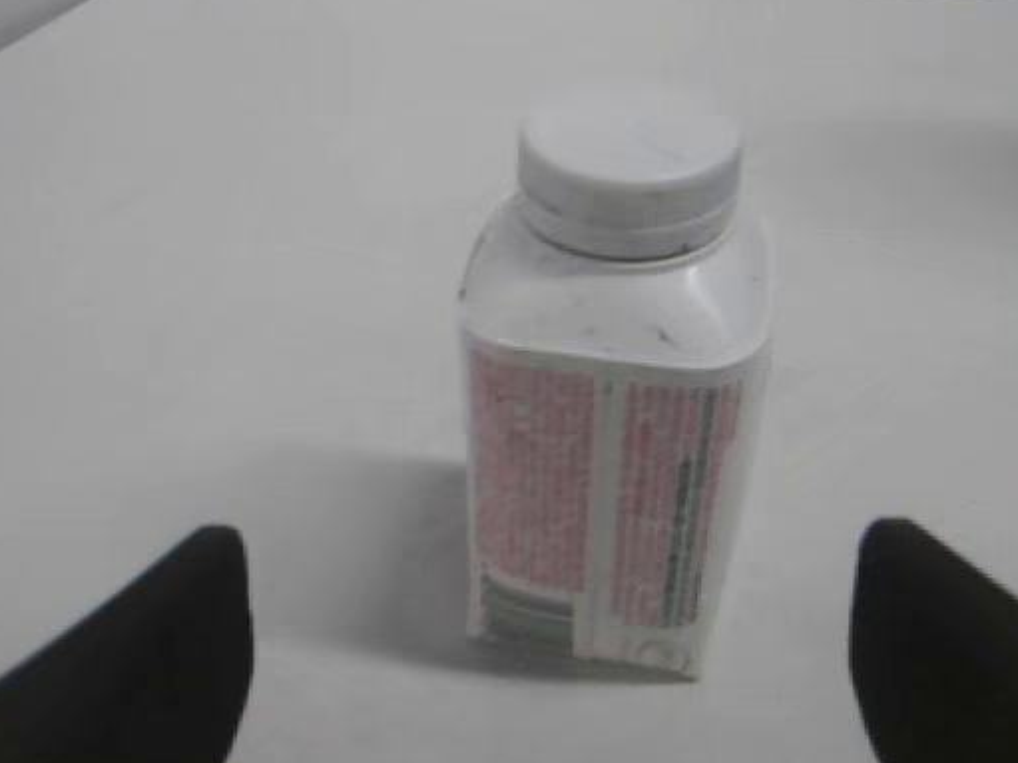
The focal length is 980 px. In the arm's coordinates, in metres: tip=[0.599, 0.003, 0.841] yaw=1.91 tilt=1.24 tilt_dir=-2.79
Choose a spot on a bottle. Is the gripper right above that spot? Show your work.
Bottle: at (614, 439)
Where the gripper would land: below the image
Offset right in the image ≈ 0.012 m
Offset up in the image ≈ 0.046 m
Image right, in the arm's axes = (cos(yaw), sin(yaw)) = (cos(1.91), sin(1.91)) = (-0.333, 0.943)
Image up, in the arm's axes = (-sin(yaw), cos(yaw)) = (-0.943, -0.333)
Move = offset right × image right + offset up × image up = 0.012 × (-0.333, 0.943) + 0.046 × (-0.943, -0.333) = (-0.047, -0.004) m
Target = tip + move = (0.599, 0.003) + (-0.047, -0.004) = (0.552, -0.001) m
Distance to move = √((-0.047)² + (-0.004)²) = 0.047 m
Lined up (within 0.02 m)? 0.047 ≥ 0.02, so no
